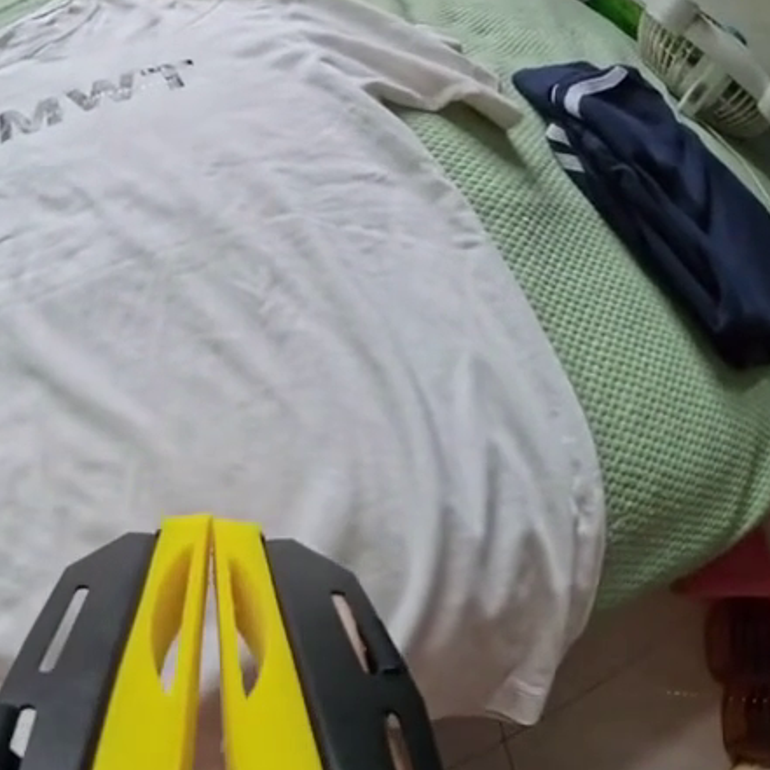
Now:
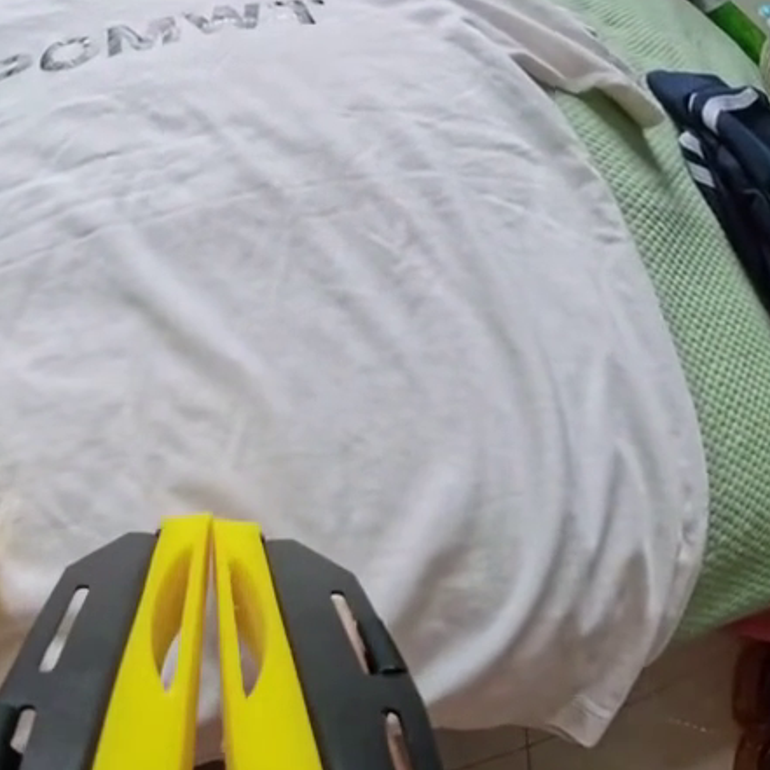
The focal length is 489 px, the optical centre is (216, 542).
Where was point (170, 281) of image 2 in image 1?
[63, 351]
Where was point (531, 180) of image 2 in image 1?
[388, 204]
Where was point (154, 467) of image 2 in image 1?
[61, 517]
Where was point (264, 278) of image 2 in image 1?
[144, 337]
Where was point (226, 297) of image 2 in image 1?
[112, 359]
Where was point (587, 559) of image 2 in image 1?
[476, 547]
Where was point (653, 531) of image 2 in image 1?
[544, 510]
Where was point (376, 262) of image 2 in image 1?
[243, 307]
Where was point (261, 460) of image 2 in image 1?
[154, 500]
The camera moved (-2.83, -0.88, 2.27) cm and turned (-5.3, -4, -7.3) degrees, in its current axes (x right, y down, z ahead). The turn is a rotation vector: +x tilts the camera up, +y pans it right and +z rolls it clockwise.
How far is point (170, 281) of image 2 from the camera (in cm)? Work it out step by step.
Match in image 1: (63, 351)
Lens distortion: too large to triangulate
Depth by eye ≈ 21.6 cm
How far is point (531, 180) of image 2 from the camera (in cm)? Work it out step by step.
Match in image 1: (388, 204)
Lens distortion: too large to triangulate
Depth by eye ≈ 19.4 cm
